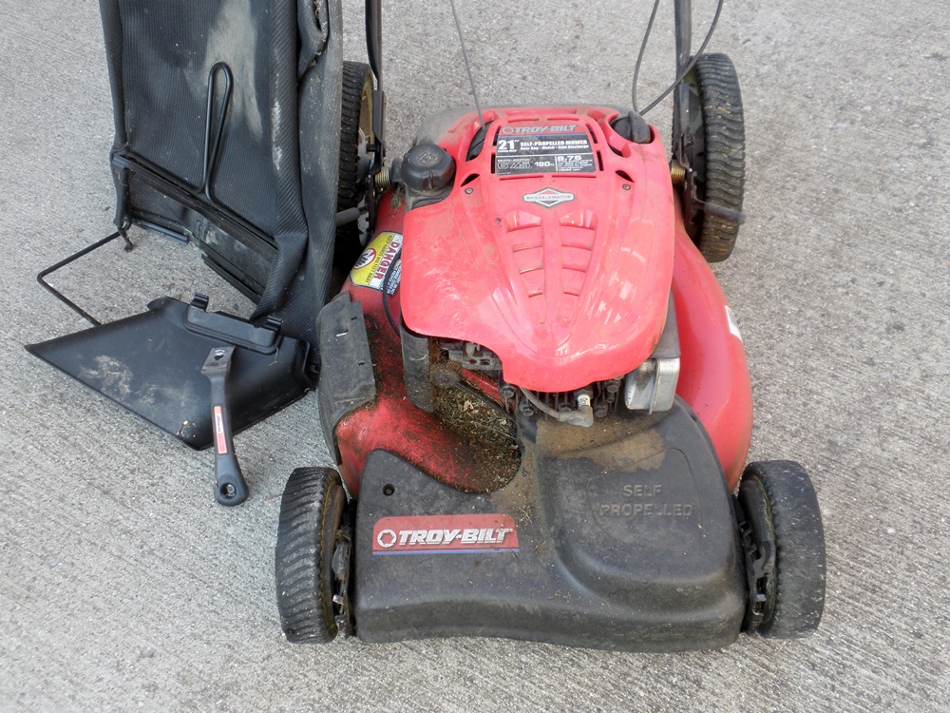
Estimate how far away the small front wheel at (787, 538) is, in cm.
119.4
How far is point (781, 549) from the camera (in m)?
1.17
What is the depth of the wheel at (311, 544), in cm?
120.0
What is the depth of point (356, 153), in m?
1.49
